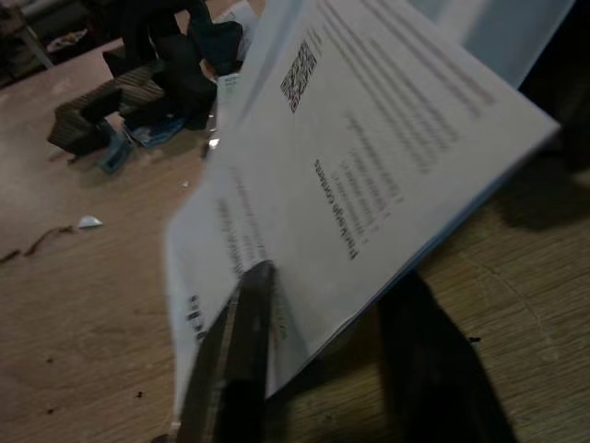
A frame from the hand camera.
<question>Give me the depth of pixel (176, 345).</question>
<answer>13.6 cm</answer>
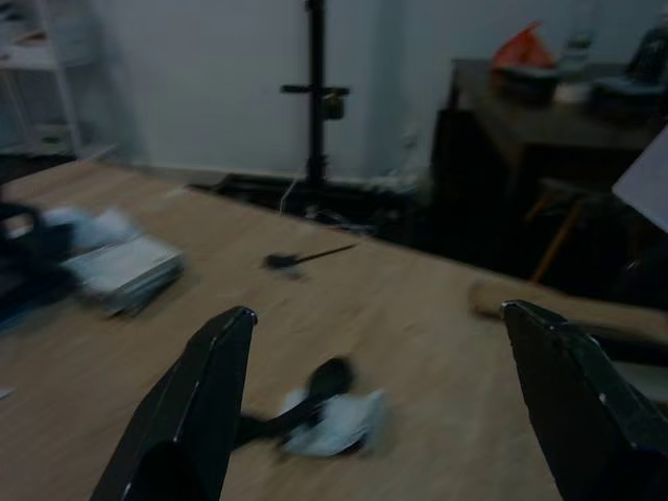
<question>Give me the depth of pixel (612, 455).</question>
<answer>6.8 cm</answer>
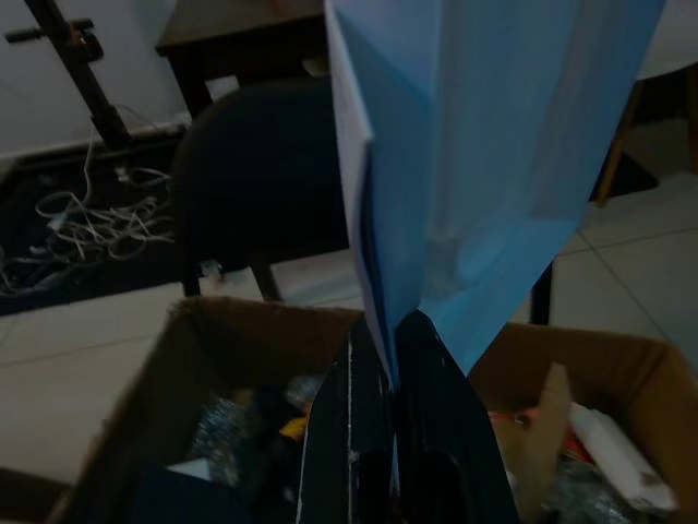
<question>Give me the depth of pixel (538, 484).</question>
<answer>34.3 cm</answer>
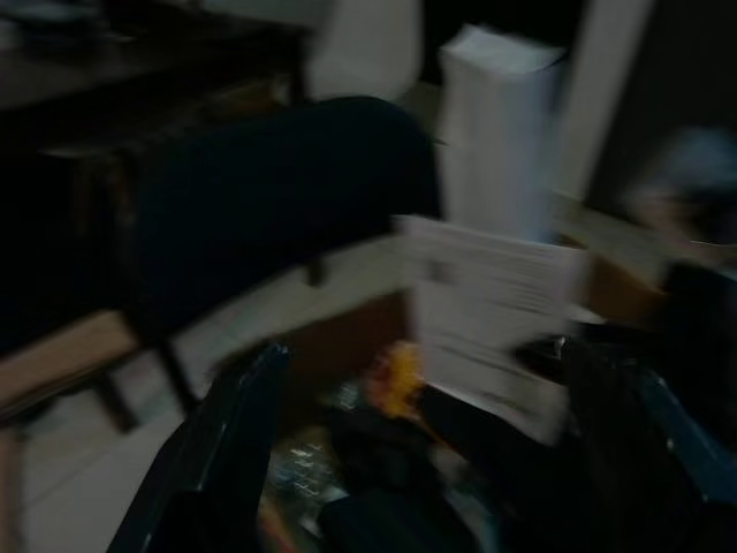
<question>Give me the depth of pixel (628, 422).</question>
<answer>8.1 cm</answer>
